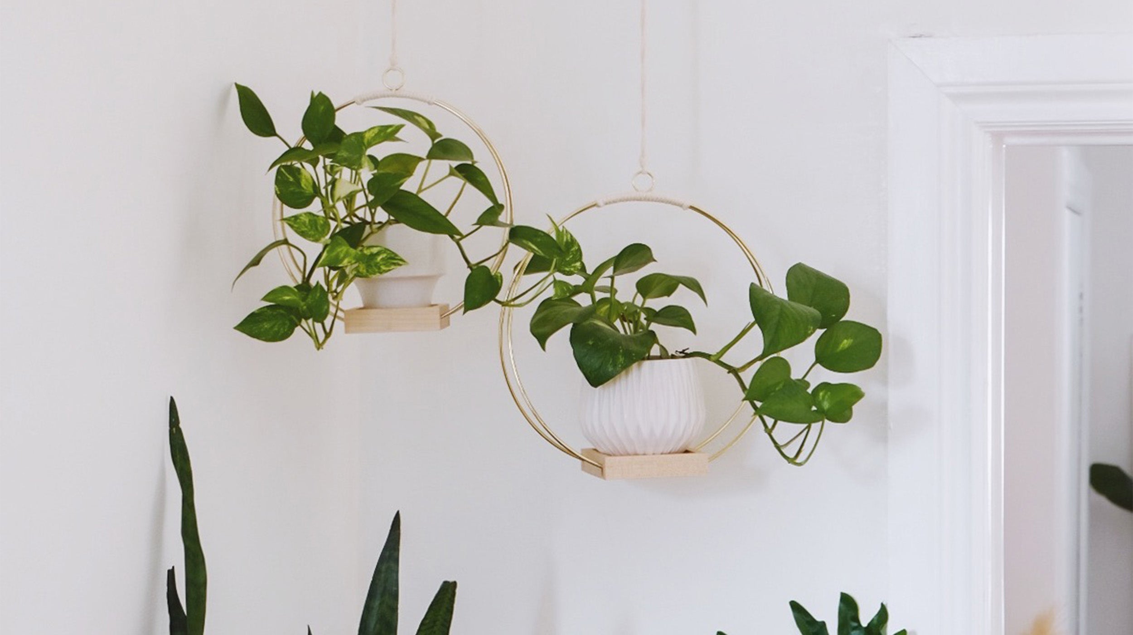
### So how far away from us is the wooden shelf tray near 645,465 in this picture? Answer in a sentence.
The wooden shelf tray near 645,465 sits 1167 mm from the camera.

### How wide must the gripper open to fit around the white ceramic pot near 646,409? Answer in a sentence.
Side to side, the width of the white ceramic pot near 646,409 is about 109 mm.

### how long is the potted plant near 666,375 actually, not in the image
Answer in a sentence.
The object referred to as the potted plant near 666,375 is roughly 297 mm long.

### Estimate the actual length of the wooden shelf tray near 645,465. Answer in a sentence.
Measured along its longest side, the wooden shelf tray near 645,465 is about 108 mm.

